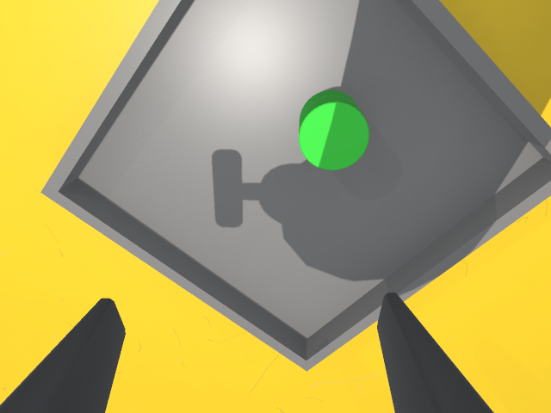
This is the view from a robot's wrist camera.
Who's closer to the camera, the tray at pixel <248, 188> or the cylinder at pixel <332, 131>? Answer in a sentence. The cylinder is closer.
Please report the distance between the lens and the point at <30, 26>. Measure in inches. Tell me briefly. 6.9 inches or so.
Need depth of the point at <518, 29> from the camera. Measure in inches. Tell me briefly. 6.4 inches from the camera.
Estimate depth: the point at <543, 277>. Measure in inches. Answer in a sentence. I'd say 8.5 inches.
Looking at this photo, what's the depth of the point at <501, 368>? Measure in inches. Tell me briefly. Approximately 9.9 inches.
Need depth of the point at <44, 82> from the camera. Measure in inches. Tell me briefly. 7.3 inches or so.
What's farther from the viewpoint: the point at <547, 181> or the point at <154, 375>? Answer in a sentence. The point at <154, 375> is deeper.
